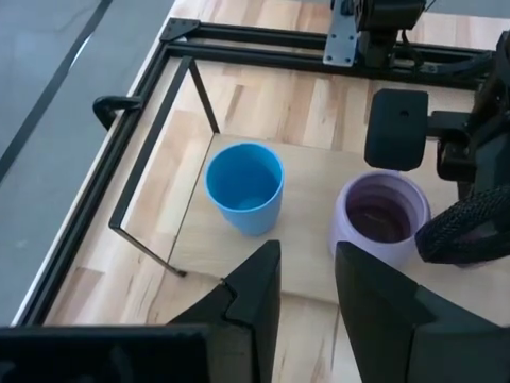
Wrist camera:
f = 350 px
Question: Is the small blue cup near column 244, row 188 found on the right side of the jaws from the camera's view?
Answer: No.

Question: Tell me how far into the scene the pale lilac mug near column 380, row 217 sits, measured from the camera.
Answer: 38.5 cm.

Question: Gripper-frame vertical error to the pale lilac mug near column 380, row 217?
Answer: Down 9.9 cm.

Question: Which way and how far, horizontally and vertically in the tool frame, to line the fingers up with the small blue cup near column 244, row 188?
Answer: Left 5.0 cm / down 8.1 cm.

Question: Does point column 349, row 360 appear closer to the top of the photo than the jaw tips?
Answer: No.

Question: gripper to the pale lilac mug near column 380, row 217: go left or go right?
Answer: Right.

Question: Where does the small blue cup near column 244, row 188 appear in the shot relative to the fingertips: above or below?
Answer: Above.

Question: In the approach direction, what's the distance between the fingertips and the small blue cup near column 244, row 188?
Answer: 30.0 cm.

